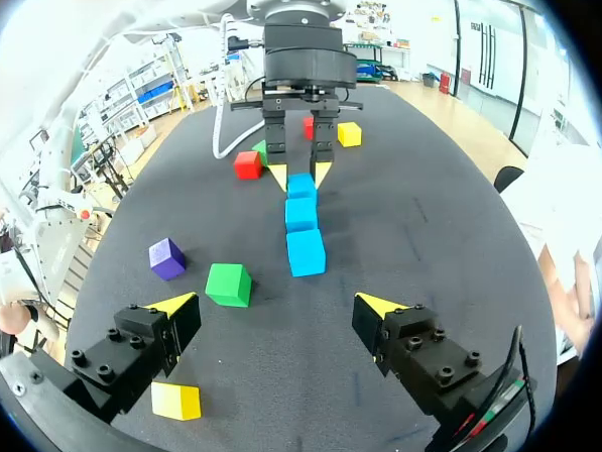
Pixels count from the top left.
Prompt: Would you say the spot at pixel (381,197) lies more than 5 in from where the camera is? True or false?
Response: true

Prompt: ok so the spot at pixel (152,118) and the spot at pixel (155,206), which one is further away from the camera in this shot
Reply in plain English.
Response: The spot at pixel (152,118), by depth.

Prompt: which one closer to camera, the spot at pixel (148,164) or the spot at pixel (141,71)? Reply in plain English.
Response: The spot at pixel (148,164) is nearer the lens.

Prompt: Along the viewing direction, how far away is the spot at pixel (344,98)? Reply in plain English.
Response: Depth: 19.0 in.

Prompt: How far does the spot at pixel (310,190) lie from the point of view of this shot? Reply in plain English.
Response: Depth: 8.9 in.

